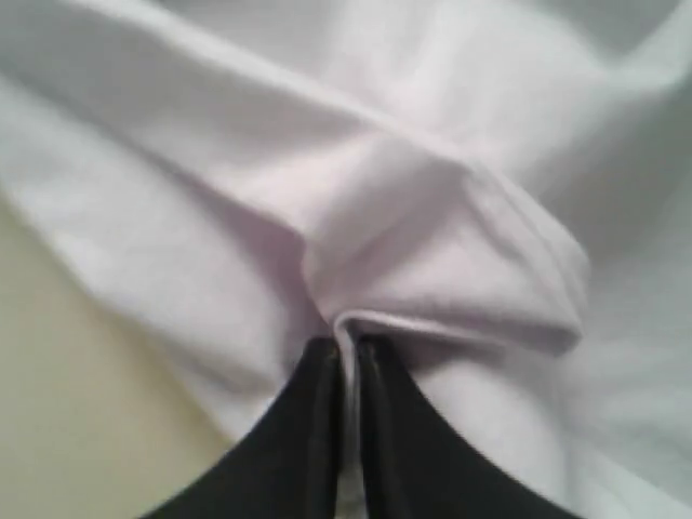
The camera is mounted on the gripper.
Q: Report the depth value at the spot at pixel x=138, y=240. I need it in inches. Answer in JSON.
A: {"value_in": 5.3}
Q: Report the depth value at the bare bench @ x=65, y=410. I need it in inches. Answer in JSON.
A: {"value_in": 5.7}
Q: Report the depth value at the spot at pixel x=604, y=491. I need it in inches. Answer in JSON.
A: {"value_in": 5.3}
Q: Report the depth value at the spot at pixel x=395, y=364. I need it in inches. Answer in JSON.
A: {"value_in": 4.1}
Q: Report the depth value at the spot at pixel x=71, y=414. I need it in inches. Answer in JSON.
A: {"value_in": 5.7}
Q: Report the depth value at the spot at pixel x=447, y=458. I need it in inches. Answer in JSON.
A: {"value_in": 2.8}
